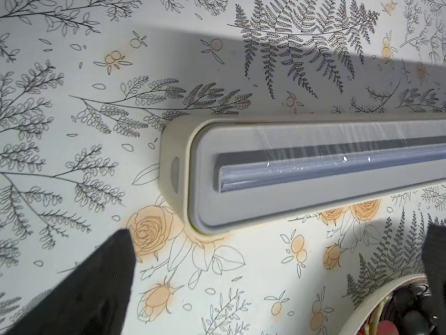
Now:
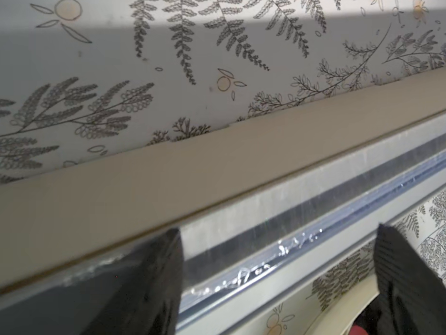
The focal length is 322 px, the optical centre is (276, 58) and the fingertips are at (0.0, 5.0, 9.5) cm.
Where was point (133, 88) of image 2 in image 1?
[241, 95]
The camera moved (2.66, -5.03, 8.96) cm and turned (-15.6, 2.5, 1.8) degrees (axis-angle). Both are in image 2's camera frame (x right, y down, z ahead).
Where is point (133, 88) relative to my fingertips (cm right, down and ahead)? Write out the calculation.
Match in image 1: (241, 95)
Lens distortion: small
Corrected for the turn = (241, 95) rotated by (15.6, -2.5, -1.8) degrees = (226, 8)
Parallax in x = 226 - 133 = 93 px
Pixels from centre = 226 - 276 = -50 px
Depth = (focal length * move right - pixels from centre * move ahead) / parallax = (322 * 2.66 - (-50) * 8.96) / 93 = (856.52 - (-448)) / 93 = 1304.52 / 93 = 14.0 cm
Right of the camera = (x - centre x) * depth / focal length = (133 - 276) * 14.0 / 322 = -6.2 cm
Down from the camera = (y - centre y) * depth / focal length = (88 - 58) * 14.0 / 322 = 1.3 cm
Offset = (right, down, depth) - fingertips = (-6.2, 1.3, 14.0) - (0.0, 5.0, 9.5) = (-6.2, -3.7, 4.5) cm
Is that point where the fingertips would close? no
